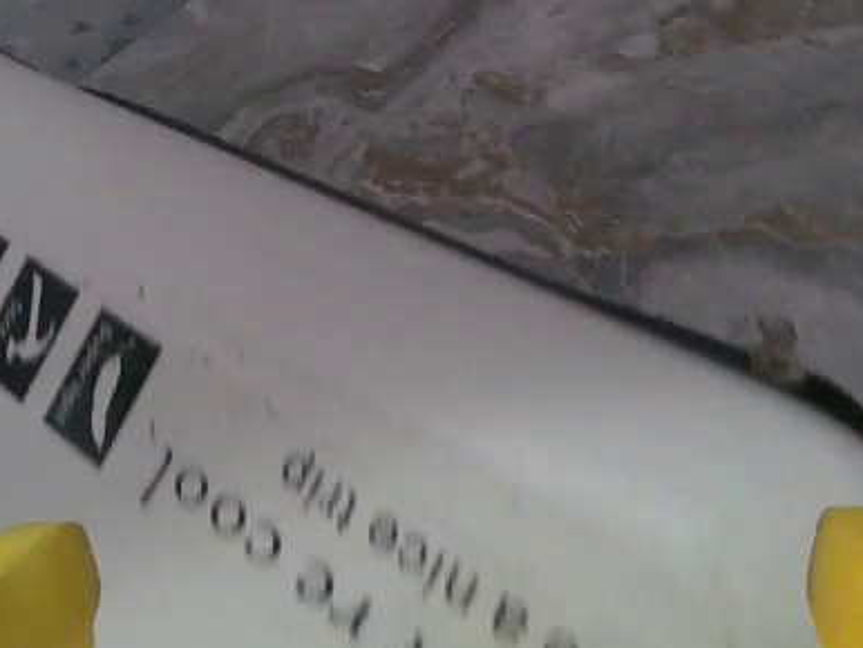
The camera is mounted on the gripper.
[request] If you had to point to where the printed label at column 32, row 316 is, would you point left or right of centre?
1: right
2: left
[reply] 2
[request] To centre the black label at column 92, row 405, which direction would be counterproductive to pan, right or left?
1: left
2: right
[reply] 2
